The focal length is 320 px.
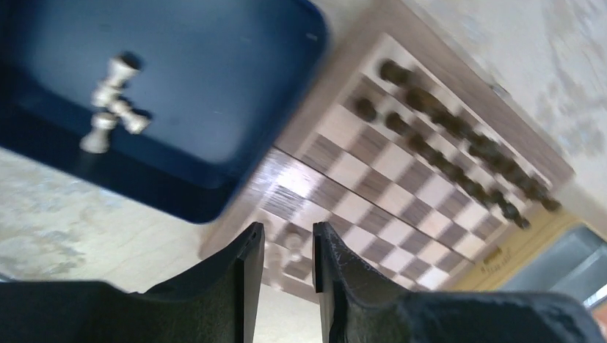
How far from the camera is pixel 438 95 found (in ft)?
0.862

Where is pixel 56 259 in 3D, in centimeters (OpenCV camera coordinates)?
(-25.1, 8.9, 32.0)

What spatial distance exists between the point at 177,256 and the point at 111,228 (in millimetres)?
70

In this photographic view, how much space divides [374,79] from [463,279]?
11.02 inches

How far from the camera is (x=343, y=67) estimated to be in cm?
24.2

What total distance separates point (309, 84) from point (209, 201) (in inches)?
5.27

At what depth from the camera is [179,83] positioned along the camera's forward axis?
25.4cm

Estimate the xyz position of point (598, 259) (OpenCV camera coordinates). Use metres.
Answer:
(0.405, 0.121, 0.420)

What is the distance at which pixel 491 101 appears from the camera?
0.272 m

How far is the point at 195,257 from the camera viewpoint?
336mm

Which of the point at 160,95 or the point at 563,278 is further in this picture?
the point at 563,278

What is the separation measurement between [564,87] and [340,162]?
237mm

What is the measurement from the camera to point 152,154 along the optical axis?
0.278 metres

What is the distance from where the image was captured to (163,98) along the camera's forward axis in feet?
0.847

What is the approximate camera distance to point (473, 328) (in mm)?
30

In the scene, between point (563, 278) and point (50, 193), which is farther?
point (563, 278)

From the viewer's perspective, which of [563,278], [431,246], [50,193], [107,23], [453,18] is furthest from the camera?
[563,278]

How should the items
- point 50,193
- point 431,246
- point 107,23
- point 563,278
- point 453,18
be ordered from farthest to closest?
point 563,278
point 431,246
point 50,193
point 453,18
point 107,23

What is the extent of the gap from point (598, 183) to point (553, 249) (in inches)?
4.01

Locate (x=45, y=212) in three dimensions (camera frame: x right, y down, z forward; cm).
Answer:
(-24.0, 3.9, 29.5)

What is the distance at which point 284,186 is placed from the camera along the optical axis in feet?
0.932

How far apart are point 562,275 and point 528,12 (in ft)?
1.259

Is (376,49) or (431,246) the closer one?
(376,49)
